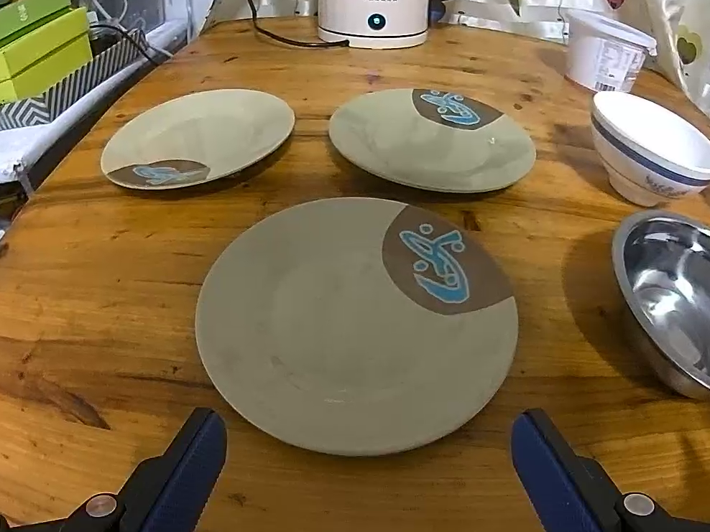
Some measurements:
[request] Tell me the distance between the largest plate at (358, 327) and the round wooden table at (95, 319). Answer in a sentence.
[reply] The largest plate and the round wooden table are 14.2 centimetres apart.
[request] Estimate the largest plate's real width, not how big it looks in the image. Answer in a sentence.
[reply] In reality, the largest plate is 14.8 centimetres wide.
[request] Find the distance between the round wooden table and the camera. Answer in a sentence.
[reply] The round wooden table has a depth from the camera of 20.7 centimetres.
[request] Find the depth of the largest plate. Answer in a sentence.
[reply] The camera sees the largest plate at a depth of 20.6 centimetres.
